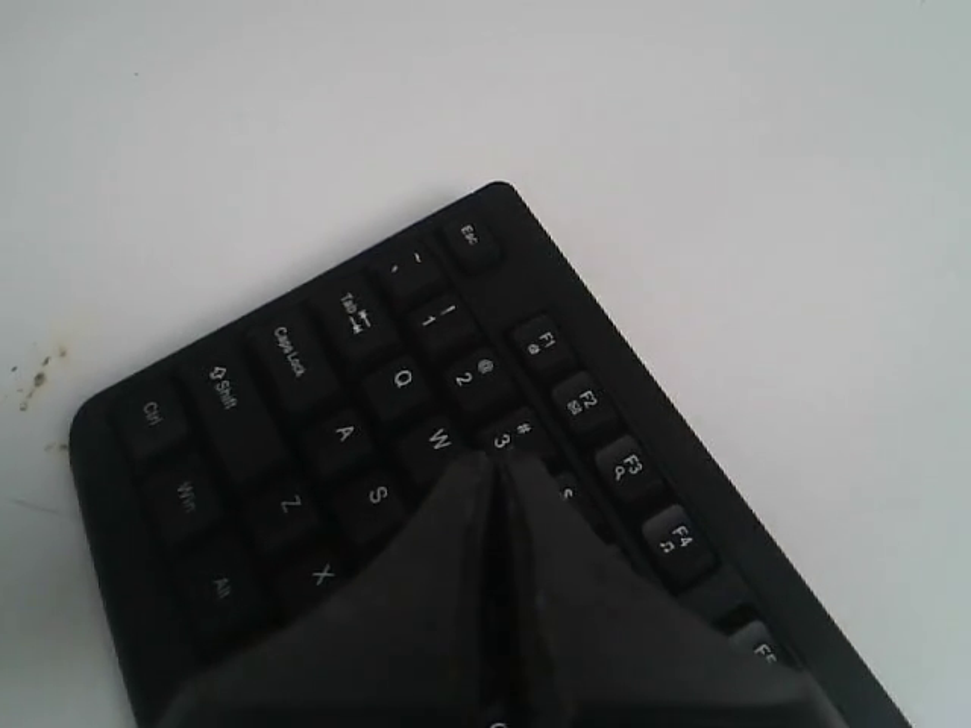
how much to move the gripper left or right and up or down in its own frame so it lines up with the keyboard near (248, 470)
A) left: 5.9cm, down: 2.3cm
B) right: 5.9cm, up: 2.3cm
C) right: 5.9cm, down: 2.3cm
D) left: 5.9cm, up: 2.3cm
A)
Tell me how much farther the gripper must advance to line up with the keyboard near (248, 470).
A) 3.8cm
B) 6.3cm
B)
